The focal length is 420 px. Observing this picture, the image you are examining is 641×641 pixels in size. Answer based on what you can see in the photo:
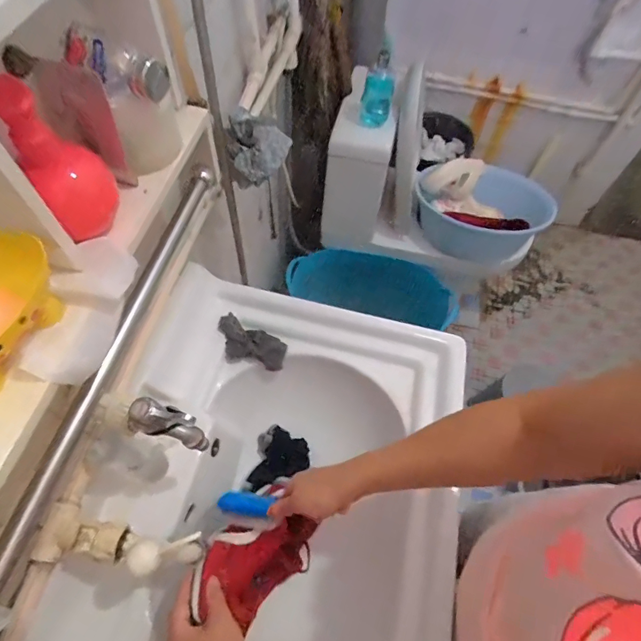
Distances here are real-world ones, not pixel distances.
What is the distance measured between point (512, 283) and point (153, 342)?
154.2cm

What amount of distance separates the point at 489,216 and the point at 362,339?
84.8 cm

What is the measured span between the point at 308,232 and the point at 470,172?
1.685 ft

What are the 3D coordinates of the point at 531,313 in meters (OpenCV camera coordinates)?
(0.859, -0.029, 1.723)

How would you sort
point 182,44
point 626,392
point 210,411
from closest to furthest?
point 626,392
point 182,44
point 210,411

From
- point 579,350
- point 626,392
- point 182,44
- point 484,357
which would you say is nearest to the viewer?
point 626,392

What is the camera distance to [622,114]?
1601mm

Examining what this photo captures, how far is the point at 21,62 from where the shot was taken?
301 millimetres

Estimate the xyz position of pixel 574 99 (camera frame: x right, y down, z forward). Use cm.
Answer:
(93.1, -81.0, 154.6)

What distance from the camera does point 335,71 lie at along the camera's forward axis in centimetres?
101.0

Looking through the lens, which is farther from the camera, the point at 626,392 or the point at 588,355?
the point at 588,355

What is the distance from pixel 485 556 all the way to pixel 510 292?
4.794 feet

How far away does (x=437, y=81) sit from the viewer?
1537 mm

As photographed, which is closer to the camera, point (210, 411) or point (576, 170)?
point (210, 411)

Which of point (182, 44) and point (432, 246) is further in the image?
point (432, 246)

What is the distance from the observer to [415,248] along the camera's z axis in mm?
1324

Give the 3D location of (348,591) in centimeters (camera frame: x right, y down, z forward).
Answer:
(3.8, 36.7, 57.1)

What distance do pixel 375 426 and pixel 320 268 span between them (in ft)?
2.51

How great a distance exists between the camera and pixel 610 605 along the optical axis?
0.769 ft

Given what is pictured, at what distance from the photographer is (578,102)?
1.56 m

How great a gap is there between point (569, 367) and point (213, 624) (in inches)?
69.20

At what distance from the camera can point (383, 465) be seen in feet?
1.42

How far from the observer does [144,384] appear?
1.927 feet
